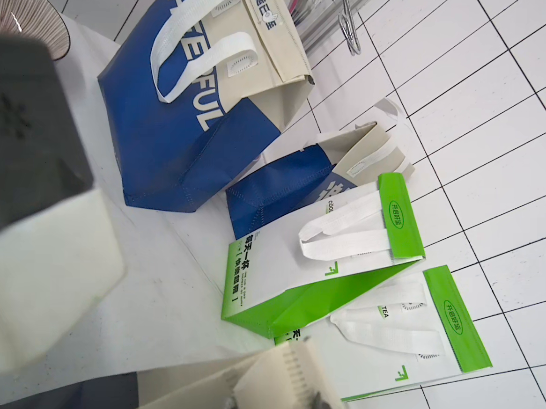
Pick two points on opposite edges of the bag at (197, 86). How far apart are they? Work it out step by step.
Actual span ~ 24.6 cm
Opposite edges: (119, 165), (283, 1)
Span in pixels = sqrt((283 - 119)**2 + (165 - 1)**2) = 232 px
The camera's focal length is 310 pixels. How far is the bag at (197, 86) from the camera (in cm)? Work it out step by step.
Depth = focal length * actual span / span in pixels = 310 * 24.6 / 232 = 32.9 cm
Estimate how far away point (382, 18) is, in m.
0.61
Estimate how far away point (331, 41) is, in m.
0.67
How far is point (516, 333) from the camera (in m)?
0.47
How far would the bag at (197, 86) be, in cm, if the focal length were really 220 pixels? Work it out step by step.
Depth = focal length * actual span / span in pixels = 220 * 24.6 / 232 = 23.3 cm
